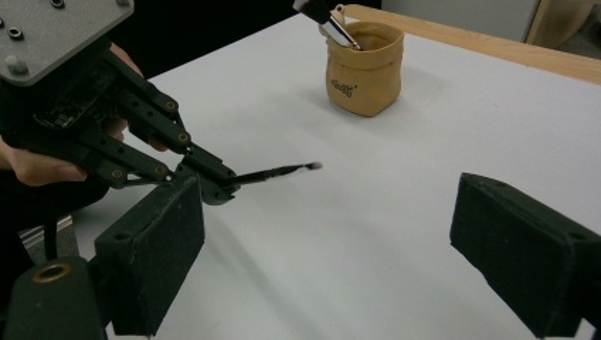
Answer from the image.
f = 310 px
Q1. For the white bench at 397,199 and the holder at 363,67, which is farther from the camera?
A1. holder

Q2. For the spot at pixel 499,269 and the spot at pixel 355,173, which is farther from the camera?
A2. spot at pixel 355,173

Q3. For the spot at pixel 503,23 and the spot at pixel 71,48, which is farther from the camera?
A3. spot at pixel 503,23

